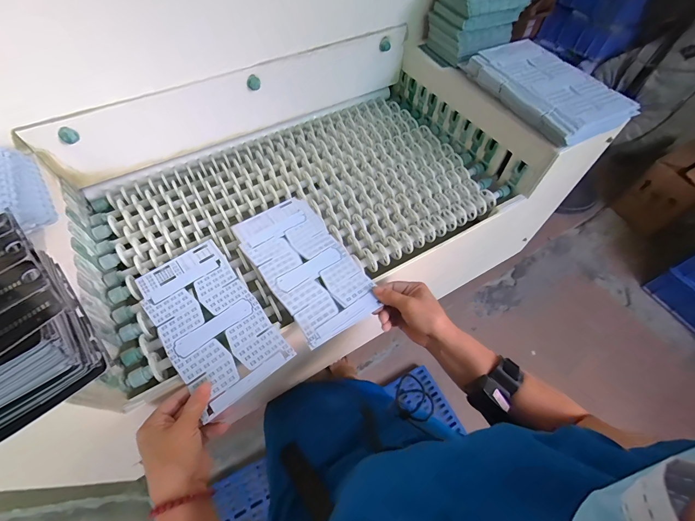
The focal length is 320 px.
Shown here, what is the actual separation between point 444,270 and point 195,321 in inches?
28.50

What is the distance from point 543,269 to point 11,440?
193.9 cm

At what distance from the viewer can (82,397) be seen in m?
0.327

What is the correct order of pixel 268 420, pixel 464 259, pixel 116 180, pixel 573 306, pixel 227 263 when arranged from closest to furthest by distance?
pixel 227 263 → pixel 116 180 → pixel 268 420 → pixel 464 259 → pixel 573 306

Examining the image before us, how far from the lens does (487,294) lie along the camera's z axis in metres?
1.524

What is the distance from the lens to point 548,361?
4.717 feet

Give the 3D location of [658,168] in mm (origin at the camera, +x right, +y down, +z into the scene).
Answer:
(1333, -394, 1366)

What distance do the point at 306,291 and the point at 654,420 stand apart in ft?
5.450

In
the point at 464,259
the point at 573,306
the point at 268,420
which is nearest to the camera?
the point at 268,420

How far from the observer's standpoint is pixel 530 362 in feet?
4.766

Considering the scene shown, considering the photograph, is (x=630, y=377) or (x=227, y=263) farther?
(x=630, y=377)

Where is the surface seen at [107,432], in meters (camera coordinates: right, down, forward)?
(-0.582, 0.416, 0.773)

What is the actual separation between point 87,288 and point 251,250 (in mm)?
223

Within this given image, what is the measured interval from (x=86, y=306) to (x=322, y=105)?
693 mm

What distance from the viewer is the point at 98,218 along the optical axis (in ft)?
1.878

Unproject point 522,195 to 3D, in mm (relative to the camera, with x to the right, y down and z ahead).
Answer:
(326, -122, 595)

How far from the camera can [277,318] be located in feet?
1.528

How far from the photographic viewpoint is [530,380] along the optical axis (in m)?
0.420

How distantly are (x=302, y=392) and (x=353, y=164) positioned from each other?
551 millimetres

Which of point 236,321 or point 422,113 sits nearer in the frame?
point 236,321

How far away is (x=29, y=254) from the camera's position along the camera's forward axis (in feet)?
0.972

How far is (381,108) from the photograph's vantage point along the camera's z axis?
0.753m

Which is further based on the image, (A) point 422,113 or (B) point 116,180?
(A) point 422,113
